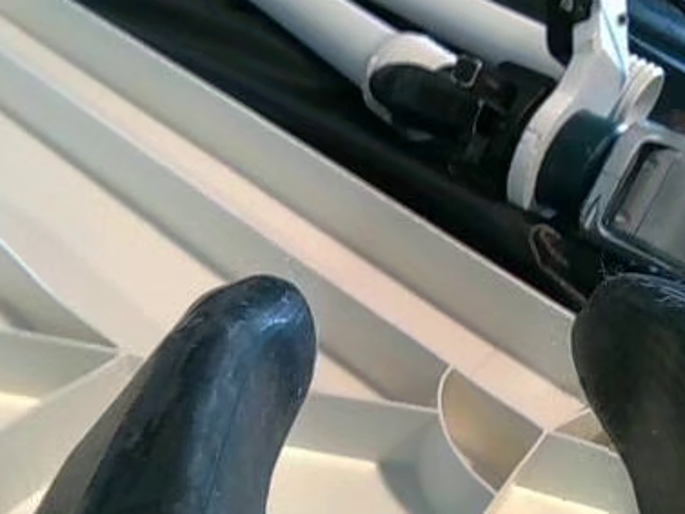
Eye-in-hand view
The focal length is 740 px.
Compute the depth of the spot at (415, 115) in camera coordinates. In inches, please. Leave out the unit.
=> 14.5
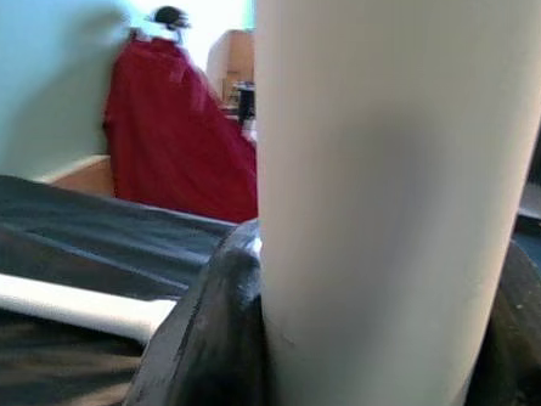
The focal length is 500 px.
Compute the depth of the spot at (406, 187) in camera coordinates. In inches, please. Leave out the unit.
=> 2.1
